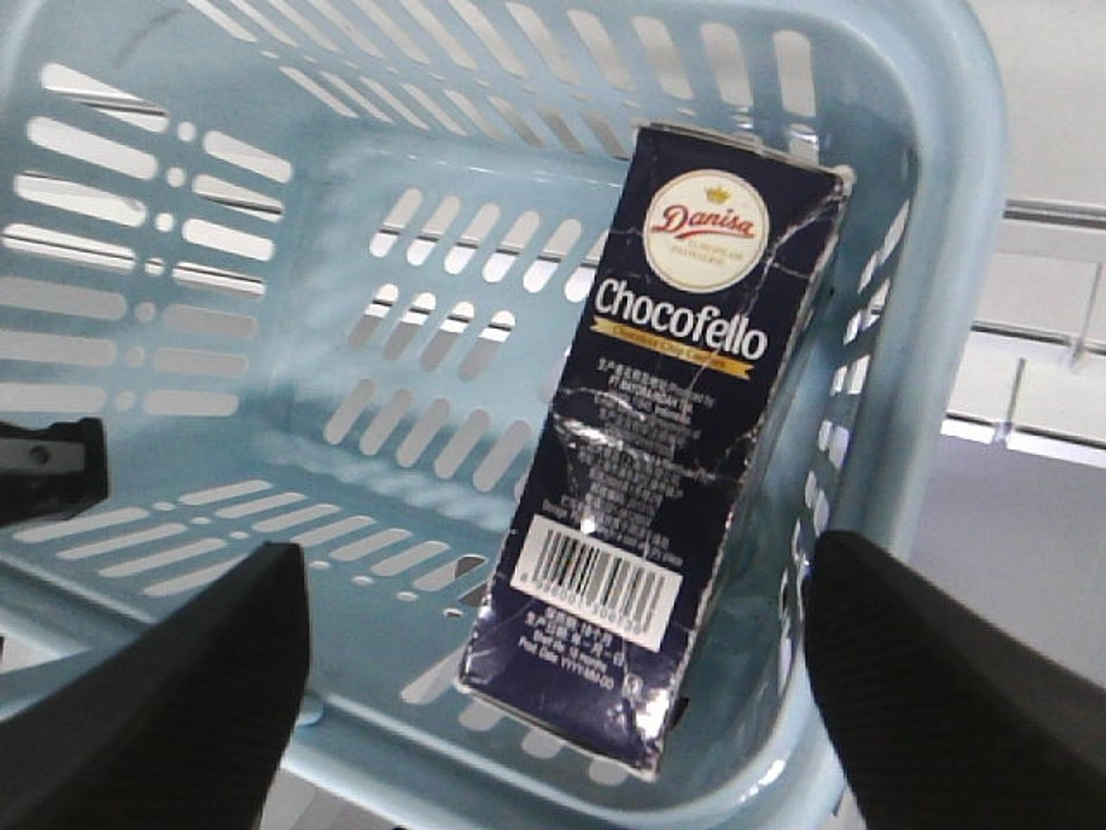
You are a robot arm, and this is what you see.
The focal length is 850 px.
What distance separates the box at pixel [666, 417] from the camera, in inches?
6.5
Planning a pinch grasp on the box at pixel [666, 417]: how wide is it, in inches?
1.6
